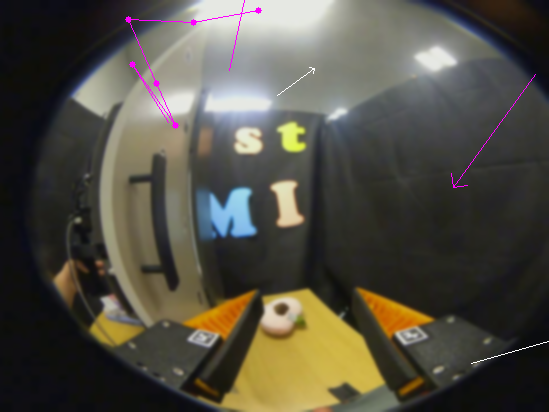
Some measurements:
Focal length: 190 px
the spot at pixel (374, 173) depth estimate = 75.8 cm
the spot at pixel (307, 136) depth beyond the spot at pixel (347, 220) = 24.0 cm
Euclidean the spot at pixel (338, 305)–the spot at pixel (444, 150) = 107.8 cm
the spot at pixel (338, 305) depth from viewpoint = 90.3 cm
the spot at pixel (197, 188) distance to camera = 43.5 cm
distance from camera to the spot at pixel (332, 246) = 94.4 cm
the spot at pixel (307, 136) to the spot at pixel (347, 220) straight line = 68.4 cm
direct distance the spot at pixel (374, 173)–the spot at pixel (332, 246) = 49.6 cm
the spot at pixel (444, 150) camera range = 42.0 cm
